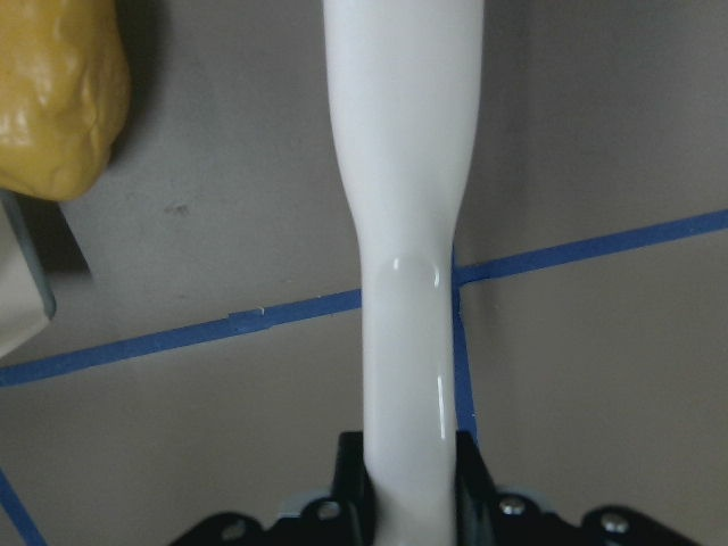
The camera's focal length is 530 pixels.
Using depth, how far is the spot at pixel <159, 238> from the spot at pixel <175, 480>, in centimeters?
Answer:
roughly 13 cm
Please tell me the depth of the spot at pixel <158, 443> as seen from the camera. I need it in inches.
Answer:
Its depth is about 10 in.
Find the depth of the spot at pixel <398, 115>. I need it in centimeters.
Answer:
13 cm from the camera.
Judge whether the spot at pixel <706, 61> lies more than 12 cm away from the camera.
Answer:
Yes
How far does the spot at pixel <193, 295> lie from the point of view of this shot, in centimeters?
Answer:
Estimated at 24 cm.
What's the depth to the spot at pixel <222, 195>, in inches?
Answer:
Somewhere near 9 in.
